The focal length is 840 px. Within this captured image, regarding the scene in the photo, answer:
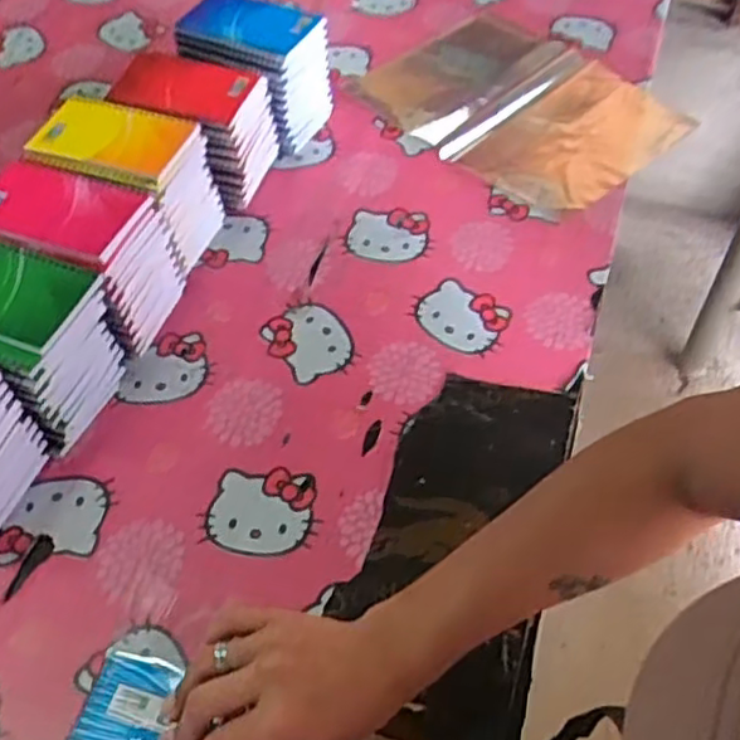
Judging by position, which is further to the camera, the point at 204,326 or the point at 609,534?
the point at 204,326

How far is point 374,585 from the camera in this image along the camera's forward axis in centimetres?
62.2

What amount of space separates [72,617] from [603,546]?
37.3 cm

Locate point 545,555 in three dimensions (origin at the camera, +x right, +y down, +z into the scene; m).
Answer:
(0.103, 0.109, 0.495)

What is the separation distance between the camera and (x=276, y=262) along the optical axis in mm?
817

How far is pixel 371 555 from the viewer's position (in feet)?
2.078

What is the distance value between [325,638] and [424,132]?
64.6 cm

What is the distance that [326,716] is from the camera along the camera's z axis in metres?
0.471

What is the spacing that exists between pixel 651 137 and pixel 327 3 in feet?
1.865

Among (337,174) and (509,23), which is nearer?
(337,174)

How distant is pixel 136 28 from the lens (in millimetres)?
1067

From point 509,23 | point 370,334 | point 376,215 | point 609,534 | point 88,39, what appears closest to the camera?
point 609,534

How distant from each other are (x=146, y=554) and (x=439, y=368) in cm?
29.0

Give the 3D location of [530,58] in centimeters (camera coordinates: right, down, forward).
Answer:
(20.9, -40.5, 109.0)

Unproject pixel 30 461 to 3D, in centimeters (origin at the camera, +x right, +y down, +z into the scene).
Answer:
(-26.0, 7.0, 64.9)

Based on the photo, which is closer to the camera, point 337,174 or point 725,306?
point 337,174

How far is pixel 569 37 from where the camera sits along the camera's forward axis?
3.720ft

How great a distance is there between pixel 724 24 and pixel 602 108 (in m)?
1.431

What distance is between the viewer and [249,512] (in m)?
0.655

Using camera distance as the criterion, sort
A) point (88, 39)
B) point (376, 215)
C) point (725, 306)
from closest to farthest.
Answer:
point (376, 215) → point (88, 39) → point (725, 306)

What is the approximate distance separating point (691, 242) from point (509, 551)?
2051mm

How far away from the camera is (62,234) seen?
2.207 ft

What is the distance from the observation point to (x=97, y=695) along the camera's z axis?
1.681 feet
